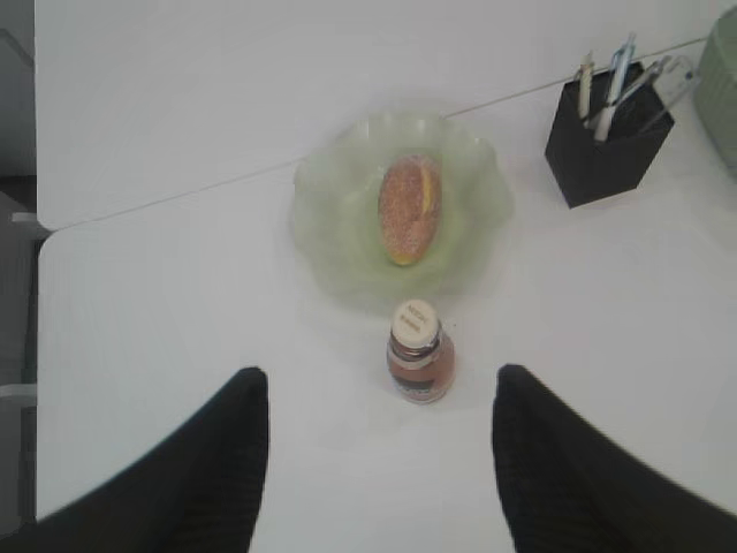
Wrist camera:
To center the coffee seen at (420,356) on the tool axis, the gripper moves 1.3 inches right and 5.6 inches down.
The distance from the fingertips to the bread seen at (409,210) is 16.8 inches.
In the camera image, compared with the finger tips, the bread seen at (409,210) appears higher.
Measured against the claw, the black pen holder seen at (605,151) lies right.
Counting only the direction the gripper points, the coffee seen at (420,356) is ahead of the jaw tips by 10.2 inches.
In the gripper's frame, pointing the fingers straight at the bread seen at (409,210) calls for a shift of 1.3 inches right and 3.1 inches down.
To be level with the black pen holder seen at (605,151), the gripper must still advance 15.4 inches.
